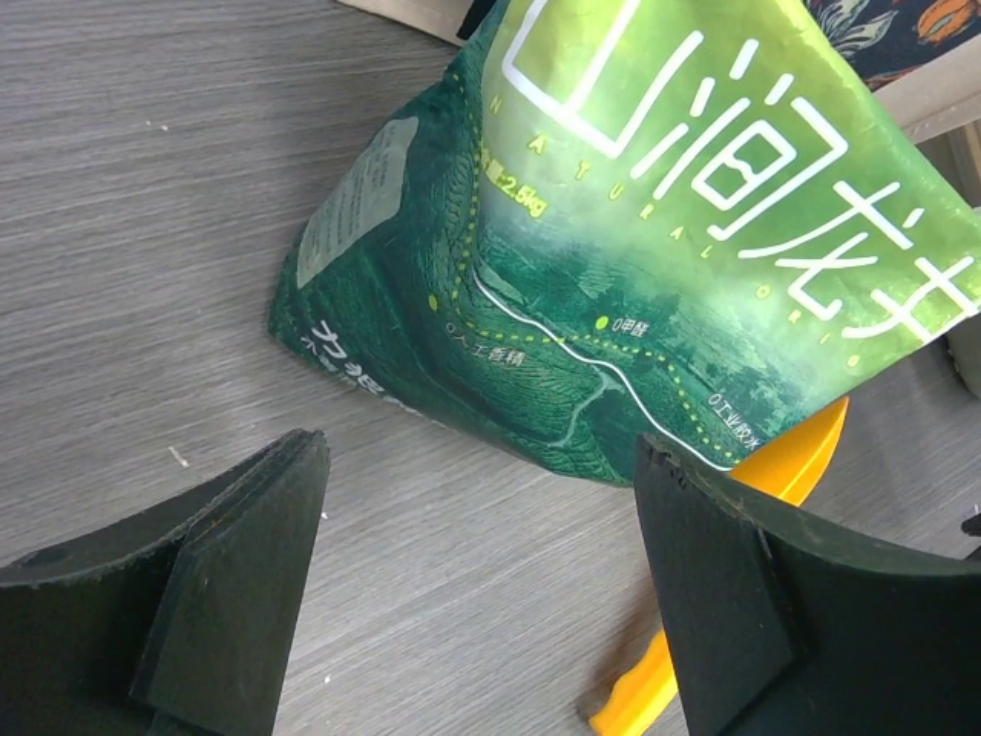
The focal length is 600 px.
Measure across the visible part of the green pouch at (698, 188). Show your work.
Actual span ≈ 16.6 cm
Opposite edges: (425, 413), (847, 66)
Span in pixels = √((847 − 425)² + (413 − 66)²) = 546 px
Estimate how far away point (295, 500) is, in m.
0.12
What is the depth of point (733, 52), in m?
0.13
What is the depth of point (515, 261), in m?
0.16
